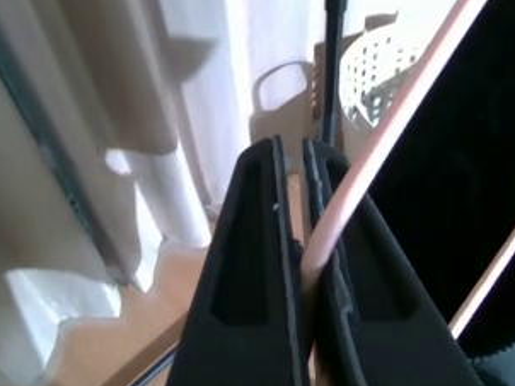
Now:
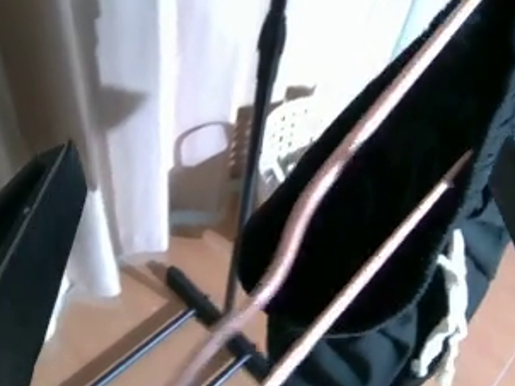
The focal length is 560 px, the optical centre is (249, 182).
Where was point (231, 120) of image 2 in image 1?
[308, 58]
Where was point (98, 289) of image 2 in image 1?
[189, 241]
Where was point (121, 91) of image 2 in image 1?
[190, 40]
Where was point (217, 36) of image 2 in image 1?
out of view
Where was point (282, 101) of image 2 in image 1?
[361, 32]
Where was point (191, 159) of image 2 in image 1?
[271, 103]
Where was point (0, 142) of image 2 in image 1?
[76, 106]
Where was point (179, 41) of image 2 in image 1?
out of view
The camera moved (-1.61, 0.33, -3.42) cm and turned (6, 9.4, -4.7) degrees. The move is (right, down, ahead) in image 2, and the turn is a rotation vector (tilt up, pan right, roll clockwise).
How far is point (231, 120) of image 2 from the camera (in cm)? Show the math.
Match in image 1: (308, 58)
Lens distortion: small
Corrected for the turn = (308, 58) rotated by (-6, -9.4, 4.7) degrees = (223, 120)
Shift in x = 223 - 231 = -8 px, too small to triangulate
Estimated depth ≈ 126.2 cm
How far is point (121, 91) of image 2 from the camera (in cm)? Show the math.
Match in image 1: (190, 40)
Lens distortion: small
Corrected for the turn = (190, 40) rotated by (-6, -9.4, 4.7) degrees = (107, 90)
Shift in x = 107 - 121 = -14 px
Pixels from centre = 107 - 249 = -142 px
Depth = (focal length * move right - pixels from centre * move ahead) / shift = (560 * (-1.61) - (-142) * (-3.42)) / (-14) = (-901.6 - 485.64) / (-14) = -1387.24 / (-14) = 99.1 cm
